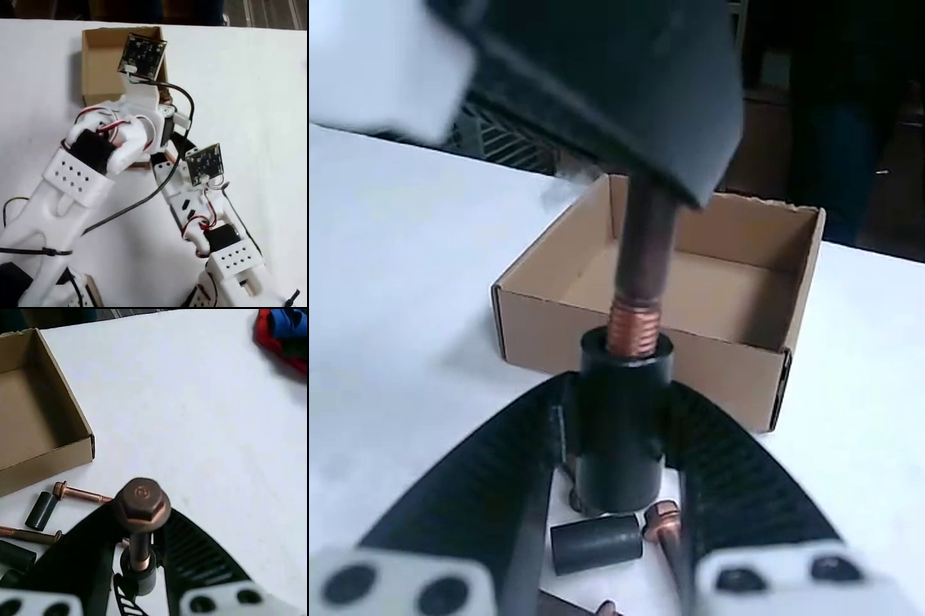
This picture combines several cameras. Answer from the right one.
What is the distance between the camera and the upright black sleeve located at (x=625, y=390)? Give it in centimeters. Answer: The upright black sleeve located at (x=625, y=390) sits about 12.3 centimeters away.
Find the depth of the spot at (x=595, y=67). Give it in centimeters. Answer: The spot at (x=595, y=67) sits about 7.3 centimeters away.
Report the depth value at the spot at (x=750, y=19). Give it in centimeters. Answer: About 108.3 centimeters from the camera.
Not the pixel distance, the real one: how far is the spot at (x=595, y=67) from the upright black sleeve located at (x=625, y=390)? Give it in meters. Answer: My estimate is 0.069 meters.
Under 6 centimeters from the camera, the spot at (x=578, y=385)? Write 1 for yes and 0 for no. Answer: 0
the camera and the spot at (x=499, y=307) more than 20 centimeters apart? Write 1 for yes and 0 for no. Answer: 1
